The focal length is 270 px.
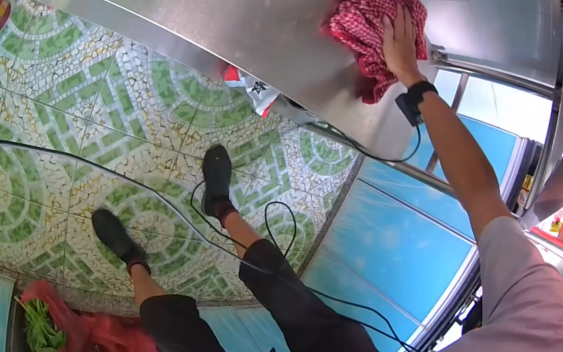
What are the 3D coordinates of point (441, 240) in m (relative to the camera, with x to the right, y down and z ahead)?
(0.619, 0.260, 0.876)

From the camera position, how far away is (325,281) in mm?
1159

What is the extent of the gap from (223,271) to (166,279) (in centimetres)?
25.4

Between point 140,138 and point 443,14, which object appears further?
point 140,138

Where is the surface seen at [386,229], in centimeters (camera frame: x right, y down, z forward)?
(43.5, 22.6, 103.3)

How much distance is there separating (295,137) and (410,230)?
60.0 centimetres

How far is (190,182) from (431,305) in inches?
39.62

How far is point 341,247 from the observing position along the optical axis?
1156mm

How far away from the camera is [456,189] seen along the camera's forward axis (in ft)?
1.094

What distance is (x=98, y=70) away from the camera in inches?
21.62

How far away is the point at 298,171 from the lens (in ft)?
3.617

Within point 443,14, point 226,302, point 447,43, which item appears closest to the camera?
point 443,14

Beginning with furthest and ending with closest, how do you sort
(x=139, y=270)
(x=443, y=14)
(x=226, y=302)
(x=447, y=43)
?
(x=226, y=302), (x=139, y=270), (x=447, y=43), (x=443, y=14)

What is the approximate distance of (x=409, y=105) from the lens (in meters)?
0.436

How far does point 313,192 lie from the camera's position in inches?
47.81

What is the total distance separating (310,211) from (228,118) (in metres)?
0.625

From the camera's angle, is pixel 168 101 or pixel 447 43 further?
pixel 168 101

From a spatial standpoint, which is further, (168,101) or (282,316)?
(168,101)

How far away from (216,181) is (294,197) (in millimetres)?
414

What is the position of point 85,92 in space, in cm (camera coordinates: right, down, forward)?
(-53.6, -21.9, 55.2)

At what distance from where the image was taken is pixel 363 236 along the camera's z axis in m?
1.090

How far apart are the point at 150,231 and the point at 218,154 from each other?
0.367 metres

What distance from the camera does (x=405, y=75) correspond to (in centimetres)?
43.0
